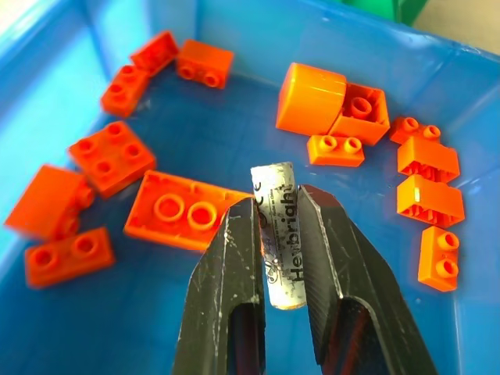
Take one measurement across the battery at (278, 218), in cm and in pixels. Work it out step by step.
Physical size: about 4.8 cm
Edges: (271, 164), (292, 308)
Size in pixels = sqrt((292 - 271)^2 + (308 - 164)^2) = 146 px
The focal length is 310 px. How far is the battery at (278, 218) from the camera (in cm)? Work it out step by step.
Distance from the camera = focal length * physical size / size in pixels = 310 * 4.8 / 146 = 10.2 cm
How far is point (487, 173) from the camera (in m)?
0.163
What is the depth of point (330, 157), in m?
0.172
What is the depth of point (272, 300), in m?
0.105
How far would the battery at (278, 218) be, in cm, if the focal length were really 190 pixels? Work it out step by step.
Distance from the camera = focal length * physical size / size in pixels = 190 * 4.8 / 146 = 6.2 cm
